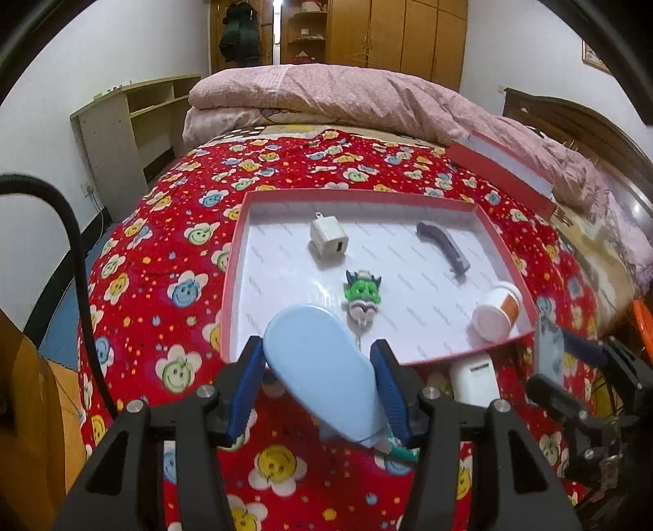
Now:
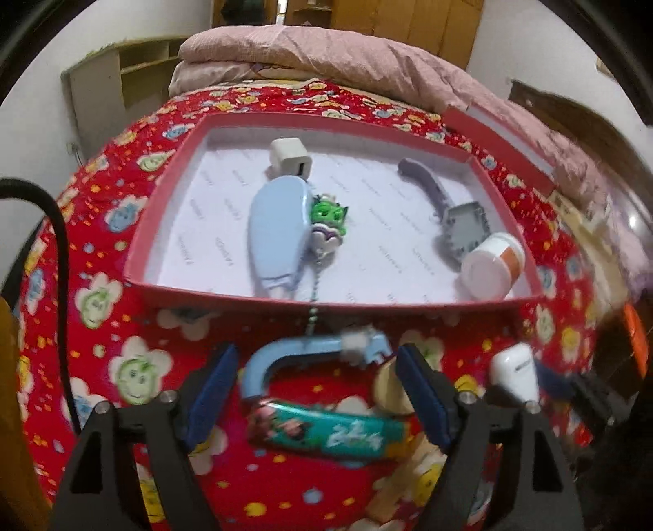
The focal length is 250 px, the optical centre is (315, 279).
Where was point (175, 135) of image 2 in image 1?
[212, 203]
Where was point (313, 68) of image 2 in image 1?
[321, 110]
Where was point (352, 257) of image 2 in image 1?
[387, 320]
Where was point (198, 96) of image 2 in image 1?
[219, 149]
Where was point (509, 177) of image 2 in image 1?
[512, 211]
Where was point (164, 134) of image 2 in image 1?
[201, 200]
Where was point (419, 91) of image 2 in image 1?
[422, 124]
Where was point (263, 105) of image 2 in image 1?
[286, 164]
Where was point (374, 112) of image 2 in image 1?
[385, 160]
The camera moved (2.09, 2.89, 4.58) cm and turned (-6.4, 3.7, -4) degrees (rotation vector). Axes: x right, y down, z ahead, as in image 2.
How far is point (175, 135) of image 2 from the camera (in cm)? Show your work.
Match in image 1: (212, 203)
Lens distortion: too large to triangulate
Depth by eye: about 21.8 cm
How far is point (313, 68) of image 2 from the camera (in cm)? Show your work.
Match in image 1: (321, 110)
Lens distortion: too large to triangulate
Depth by eye: about 52.1 cm
